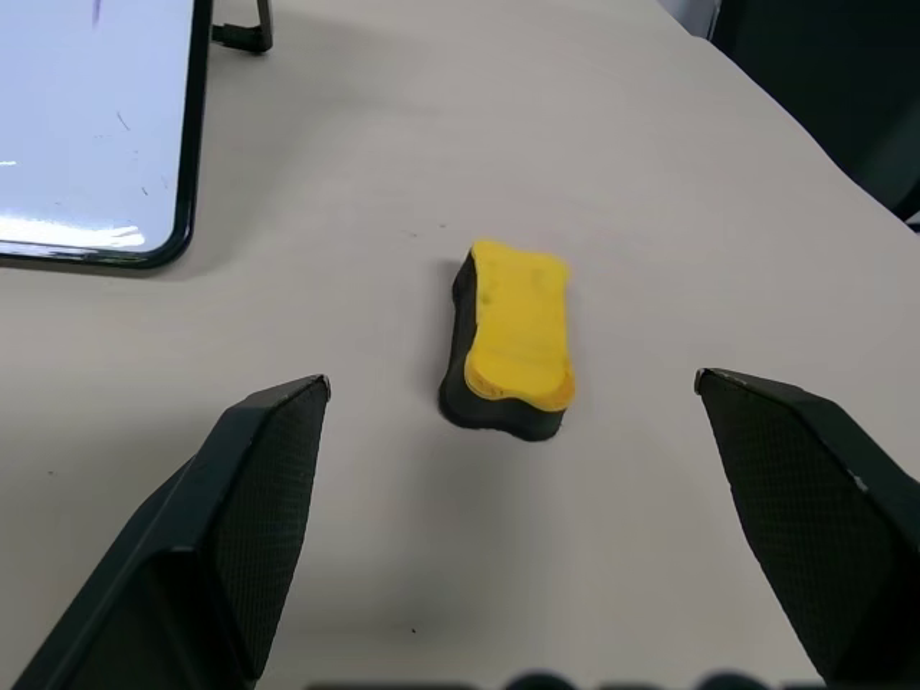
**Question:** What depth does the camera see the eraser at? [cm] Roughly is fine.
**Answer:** It's roughly 15 centimeters from the lens.

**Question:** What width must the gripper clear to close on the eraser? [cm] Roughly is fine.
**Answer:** Somewhere near 3 centimeters.

